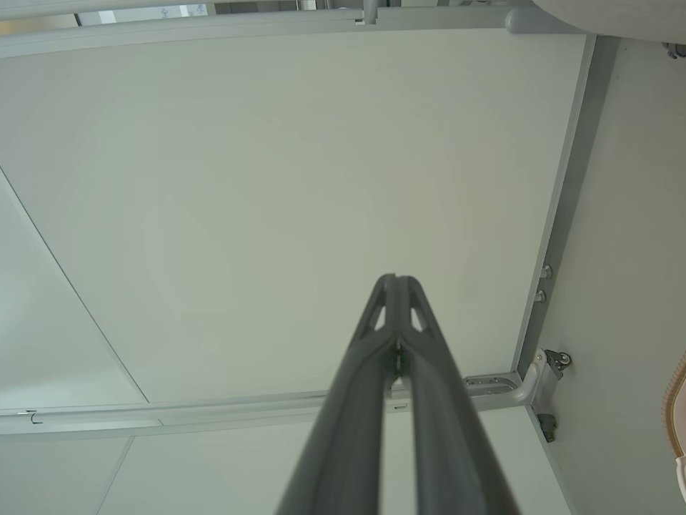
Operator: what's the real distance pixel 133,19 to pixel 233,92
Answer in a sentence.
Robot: The 3D distance between pixel 133,19 and pixel 233,92 comes to 19.4 cm.
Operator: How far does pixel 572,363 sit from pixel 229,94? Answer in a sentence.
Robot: As the crow flies, pixel 229,94 to pixel 572,363 is 99.8 cm.
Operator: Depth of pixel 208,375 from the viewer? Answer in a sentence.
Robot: As far as I can tell, pixel 208,375 is 109.4 cm from the camera.
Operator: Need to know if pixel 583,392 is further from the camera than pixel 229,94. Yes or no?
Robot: Yes.
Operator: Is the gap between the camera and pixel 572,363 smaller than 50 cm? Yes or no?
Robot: No.
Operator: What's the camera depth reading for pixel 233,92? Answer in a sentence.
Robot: Pixel 233,92 appears at a camera distance of 67.6 cm.
